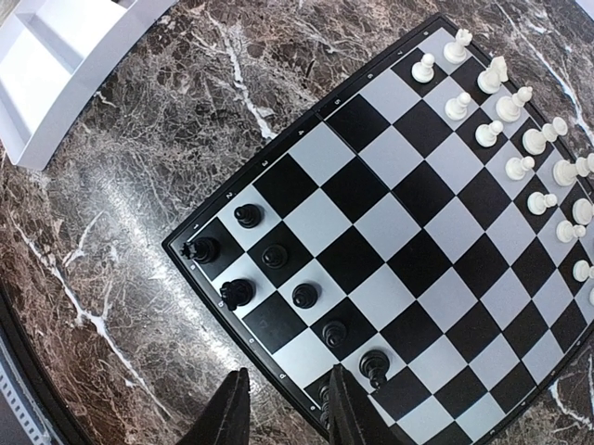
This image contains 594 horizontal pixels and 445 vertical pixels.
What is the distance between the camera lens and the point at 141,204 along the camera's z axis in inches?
9.32

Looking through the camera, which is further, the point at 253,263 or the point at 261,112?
the point at 261,112

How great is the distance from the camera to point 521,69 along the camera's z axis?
199 mm

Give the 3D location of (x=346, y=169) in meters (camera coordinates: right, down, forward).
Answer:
(0.037, -0.035, 0.199)

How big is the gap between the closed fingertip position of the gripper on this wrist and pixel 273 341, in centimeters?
10.7

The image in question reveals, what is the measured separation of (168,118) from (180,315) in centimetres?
15.8

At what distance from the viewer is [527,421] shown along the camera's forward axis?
0.18 meters

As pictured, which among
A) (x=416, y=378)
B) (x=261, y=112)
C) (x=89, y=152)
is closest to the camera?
(x=416, y=378)

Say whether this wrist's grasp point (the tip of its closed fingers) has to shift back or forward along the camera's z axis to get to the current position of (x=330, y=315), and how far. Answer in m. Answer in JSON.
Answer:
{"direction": "forward", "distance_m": 0.100}

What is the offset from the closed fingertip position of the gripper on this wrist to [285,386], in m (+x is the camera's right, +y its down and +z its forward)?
(-0.002, 0.057, 0.101)

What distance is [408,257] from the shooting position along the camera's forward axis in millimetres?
189

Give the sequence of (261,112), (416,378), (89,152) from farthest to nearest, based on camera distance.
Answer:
(89,152) → (261,112) → (416,378)

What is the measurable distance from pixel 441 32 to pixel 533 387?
0.28 meters

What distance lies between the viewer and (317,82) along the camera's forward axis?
22.3 cm

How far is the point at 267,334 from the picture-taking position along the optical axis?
19.8 cm

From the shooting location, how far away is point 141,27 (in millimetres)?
242

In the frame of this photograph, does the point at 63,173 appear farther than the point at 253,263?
Yes

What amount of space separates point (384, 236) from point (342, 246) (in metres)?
0.03

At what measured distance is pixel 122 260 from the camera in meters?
0.24

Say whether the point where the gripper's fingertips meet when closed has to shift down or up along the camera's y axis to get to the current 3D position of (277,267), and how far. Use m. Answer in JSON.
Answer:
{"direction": "up", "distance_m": 0.025}

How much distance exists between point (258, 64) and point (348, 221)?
14.4 cm

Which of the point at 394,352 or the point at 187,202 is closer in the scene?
the point at 394,352

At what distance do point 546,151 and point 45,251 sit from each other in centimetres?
44.4

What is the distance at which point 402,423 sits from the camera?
180mm

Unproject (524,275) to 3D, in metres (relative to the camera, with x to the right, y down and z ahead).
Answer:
(0.163, 0.036, 0.175)

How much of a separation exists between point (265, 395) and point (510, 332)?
0.18 m

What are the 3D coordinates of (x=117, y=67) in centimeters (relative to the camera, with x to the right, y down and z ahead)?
(-16.6, -15.2, 25.3)
